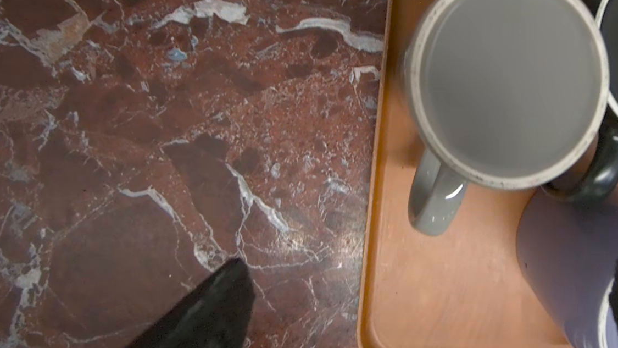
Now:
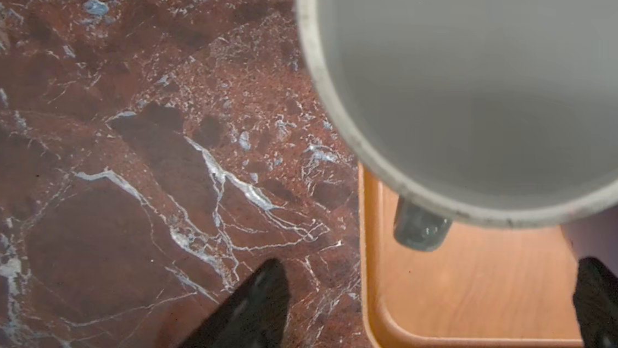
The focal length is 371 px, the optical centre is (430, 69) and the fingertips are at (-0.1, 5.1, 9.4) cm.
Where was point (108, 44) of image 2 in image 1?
[179, 84]
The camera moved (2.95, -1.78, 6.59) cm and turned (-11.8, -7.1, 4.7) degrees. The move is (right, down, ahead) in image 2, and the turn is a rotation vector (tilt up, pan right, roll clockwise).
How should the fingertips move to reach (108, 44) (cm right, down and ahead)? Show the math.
Match in image 1: (179, 84)
Lens distortion: small
Without the rotation = (179, 84) rotated by (11.8, 7.1, -4.7) degrees = (239, 26)
Parallax in x = 239 - 108 = 131 px
Pixels from centre = 239 - 430 = -191 px
Depth = (focal length * move right - pixels from centre * move ahead) / parallax = (371 * 2.95 - (-191) * 6.59) / 131 = (1094.45 - (-1258.69)) / 131 = 2353.14 / 131 = 18.0 cm
Right of the camera = (x - centre x) * depth / focal length = (108 - 430) * 18.0 / 371 = -15.6 cm
Down from the camera = (y - centre y) * depth / focal length = (44 - 69) * 18.0 / 371 = -1.2 cm
Offset = (right, down, depth) - fingertips = (-15.6, -1.2, 18.0) - (-0.1, 5.1, 9.4) = (-15.5, -6.3, 8.6) cm
If I closed now, would that point be between the fingertips? no
